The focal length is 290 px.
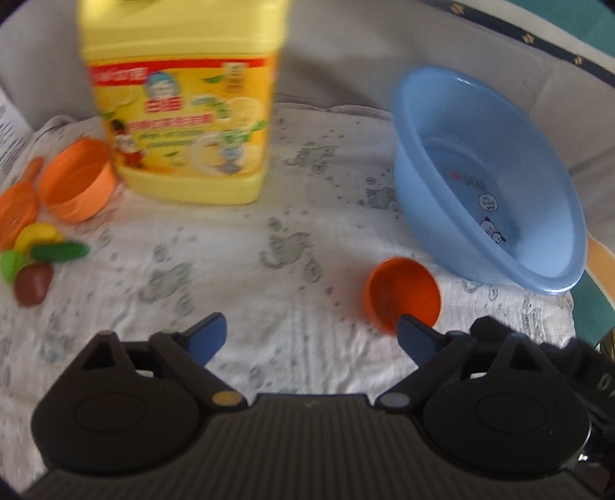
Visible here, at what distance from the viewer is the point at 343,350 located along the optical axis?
212mm

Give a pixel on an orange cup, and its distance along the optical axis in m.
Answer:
(75, 181), 0.229 m

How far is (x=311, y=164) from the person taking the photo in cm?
29.0

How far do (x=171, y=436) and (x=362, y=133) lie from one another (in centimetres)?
32.0

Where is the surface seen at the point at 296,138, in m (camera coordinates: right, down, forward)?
(-0.015, -0.116, 0.290)

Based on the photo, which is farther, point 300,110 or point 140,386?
point 300,110

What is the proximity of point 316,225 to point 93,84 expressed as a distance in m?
0.227

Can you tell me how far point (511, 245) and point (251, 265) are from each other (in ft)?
1.029

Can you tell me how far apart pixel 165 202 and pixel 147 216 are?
2.2 centimetres

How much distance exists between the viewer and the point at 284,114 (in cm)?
29.3

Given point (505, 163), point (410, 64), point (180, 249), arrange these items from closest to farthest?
point (180, 249), point (410, 64), point (505, 163)

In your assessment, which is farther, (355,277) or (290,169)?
(290,169)

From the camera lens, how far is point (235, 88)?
15.6cm

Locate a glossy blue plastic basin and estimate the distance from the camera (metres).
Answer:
[488,177], 0.339 metres

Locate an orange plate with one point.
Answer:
(15, 212)

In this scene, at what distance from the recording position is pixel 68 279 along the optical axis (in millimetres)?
189

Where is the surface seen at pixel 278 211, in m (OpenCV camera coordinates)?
(-0.029, -0.033, 0.260)

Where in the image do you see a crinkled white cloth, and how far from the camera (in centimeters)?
[292, 246], 24.5 centimeters

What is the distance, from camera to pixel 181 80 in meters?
0.145

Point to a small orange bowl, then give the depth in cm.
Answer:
(402,294), 23.1 cm

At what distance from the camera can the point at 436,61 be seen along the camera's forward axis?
0.268m

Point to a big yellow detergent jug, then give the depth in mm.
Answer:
[185,115], 168 mm

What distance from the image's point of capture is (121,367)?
63 millimetres
